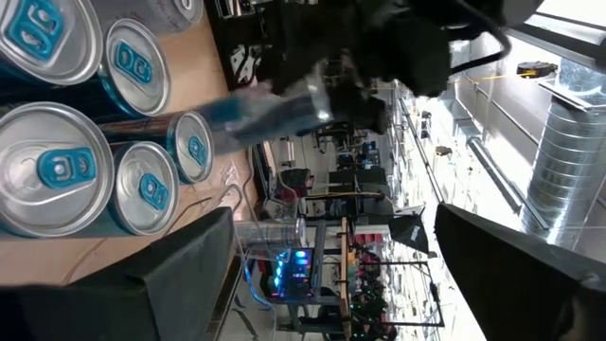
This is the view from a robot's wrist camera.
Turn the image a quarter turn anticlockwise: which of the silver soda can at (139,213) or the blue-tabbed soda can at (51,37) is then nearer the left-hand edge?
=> the blue-tabbed soda can
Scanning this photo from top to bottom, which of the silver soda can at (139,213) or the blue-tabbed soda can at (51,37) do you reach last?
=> the silver soda can
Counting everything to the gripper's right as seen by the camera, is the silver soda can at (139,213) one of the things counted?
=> no
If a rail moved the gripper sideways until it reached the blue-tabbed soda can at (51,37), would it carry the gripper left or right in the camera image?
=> left
